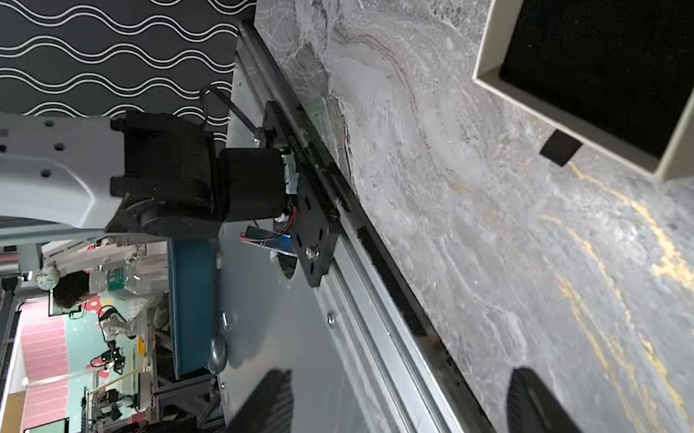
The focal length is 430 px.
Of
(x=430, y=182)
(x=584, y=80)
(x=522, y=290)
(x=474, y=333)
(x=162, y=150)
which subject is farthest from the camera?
(x=162, y=150)

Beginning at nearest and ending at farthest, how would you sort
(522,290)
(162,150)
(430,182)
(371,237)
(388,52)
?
1. (522,290)
2. (430,182)
3. (388,52)
4. (371,237)
5. (162,150)

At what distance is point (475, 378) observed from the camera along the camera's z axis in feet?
0.700

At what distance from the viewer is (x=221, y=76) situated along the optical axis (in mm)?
650

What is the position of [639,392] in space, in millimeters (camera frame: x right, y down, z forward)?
(97, 54, 137)

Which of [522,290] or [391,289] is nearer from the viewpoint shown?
[522,290]

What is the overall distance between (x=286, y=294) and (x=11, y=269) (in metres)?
0.677

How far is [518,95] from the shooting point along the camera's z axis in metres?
0.137

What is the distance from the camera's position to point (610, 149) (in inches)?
4.16

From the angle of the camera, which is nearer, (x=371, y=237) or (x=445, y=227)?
(x=445, y=227)

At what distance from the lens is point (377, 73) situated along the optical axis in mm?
274

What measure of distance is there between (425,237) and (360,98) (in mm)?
113

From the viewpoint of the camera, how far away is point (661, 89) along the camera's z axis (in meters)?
0.101

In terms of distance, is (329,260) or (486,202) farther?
(329,260)

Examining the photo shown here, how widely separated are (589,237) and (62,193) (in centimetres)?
31.2

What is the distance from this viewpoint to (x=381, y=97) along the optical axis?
0.272m

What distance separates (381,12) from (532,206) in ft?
0.534

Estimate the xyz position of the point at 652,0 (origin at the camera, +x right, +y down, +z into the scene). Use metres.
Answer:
(0.083, -0.054, 0.099)

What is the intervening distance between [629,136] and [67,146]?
332 millimetres

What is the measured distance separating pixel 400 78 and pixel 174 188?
7.62 inches

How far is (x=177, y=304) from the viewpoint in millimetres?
767

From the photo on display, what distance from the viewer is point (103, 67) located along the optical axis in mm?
585

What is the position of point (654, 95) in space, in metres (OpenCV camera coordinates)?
(0.084, -0.031, 0.103)
